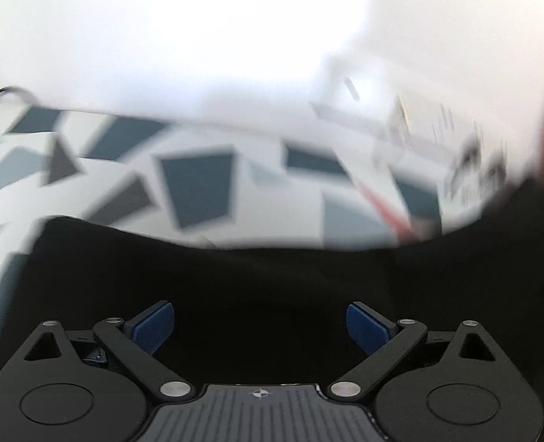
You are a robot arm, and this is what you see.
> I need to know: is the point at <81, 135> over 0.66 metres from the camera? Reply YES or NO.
NO.
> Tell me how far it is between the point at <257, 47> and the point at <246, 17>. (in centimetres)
4.6 centimetres.
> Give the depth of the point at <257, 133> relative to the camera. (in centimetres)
42.6 centimetres.
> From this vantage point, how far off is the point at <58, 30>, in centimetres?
27.6 centimetres.
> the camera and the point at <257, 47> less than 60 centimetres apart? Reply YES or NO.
YES.
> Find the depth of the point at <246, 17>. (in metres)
0.304 metres.
